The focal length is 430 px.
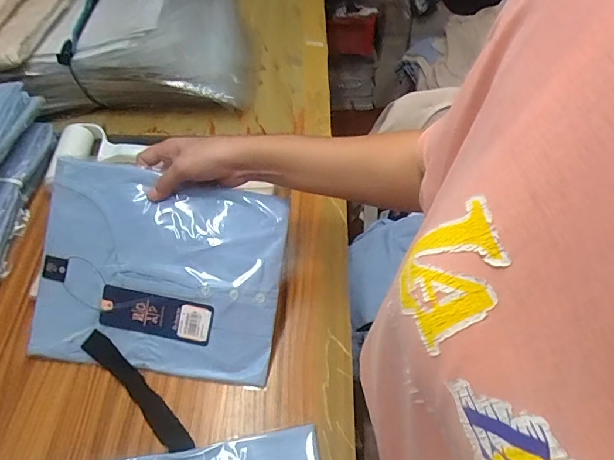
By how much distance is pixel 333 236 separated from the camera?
23.76 inches

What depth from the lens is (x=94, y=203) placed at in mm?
456

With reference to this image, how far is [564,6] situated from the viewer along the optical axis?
0.596 ft

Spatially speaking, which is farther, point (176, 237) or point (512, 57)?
point (176, 237)

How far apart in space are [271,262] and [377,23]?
1.833 m

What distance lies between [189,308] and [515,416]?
353mm

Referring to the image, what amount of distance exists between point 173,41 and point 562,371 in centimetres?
60.9

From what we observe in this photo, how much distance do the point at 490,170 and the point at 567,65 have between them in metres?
0.051

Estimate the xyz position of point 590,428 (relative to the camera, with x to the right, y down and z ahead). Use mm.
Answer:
(94, 66, 143)

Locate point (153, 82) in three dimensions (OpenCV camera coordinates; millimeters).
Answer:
(-222, -214, 625)

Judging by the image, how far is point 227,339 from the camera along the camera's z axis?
0.459m

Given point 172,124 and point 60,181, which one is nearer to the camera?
point 60,181

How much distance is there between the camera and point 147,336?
18.11 inches

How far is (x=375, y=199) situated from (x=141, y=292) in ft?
0.872

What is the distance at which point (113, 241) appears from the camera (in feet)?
1.497

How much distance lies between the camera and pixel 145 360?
1.506 feet

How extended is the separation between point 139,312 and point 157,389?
0.272 ft

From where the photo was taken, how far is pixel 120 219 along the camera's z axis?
0.456m

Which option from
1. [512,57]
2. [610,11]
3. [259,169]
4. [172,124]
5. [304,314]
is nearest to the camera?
[610,11]

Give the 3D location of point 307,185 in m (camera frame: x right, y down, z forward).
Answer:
(0.001, -0.047, 0.457)

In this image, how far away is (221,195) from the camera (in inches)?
18.25

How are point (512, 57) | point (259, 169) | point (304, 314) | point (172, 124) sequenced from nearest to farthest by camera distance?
point (512, 57) → point (259, 169) → point (304, 314) → point (172, 124)

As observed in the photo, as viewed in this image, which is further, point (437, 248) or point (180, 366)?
point (180, 366)
